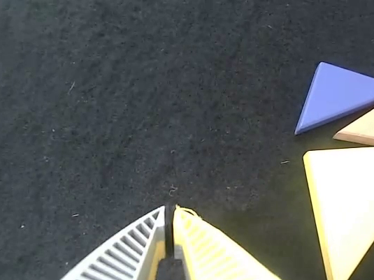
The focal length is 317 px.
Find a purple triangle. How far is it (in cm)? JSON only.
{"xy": [339, 94], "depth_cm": 17.1}
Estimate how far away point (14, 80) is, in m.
0.18
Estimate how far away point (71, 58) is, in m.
0.19
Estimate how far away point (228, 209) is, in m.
0.16
